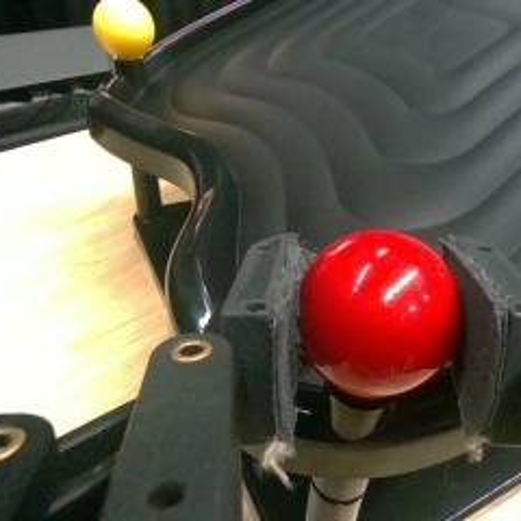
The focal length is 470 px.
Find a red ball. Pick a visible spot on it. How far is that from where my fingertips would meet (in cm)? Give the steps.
Where the fingertips would meet: at (366, 292), depth ≈ 11.4 cm
Red ball: at (380, 315), depth ≈ 8.1 cm
Forward = object depth − fingertip depth = 8.1 − 11.4 = -3.3 cm
Right of the fingertips ≈ 0.0 cm
Down from the fingertips ≈ 0.2 cm
Straight-line distance = √(forward² + right² + down²) = √((-3.3)² + 0.0² + 0.2²) = 3.3 cm
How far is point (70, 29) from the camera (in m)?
1.54
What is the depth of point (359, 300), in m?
0.08
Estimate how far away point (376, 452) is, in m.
0.12
